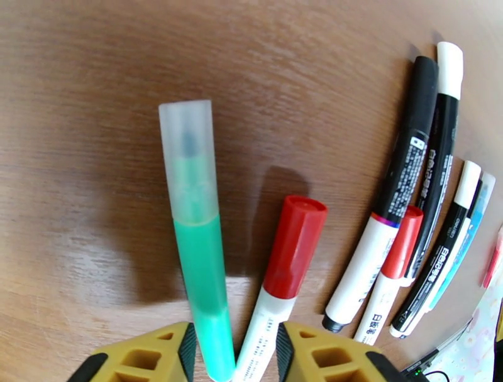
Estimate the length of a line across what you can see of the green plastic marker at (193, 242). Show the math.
True size ≈ 1.4 cm
Edges: (177, 244), (220, 240)
Apparent size = √((220 - 177)² + (244 - 240)²) = 43 px
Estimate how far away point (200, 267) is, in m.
0.082
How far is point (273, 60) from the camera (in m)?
0.079
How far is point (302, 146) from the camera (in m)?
0.093
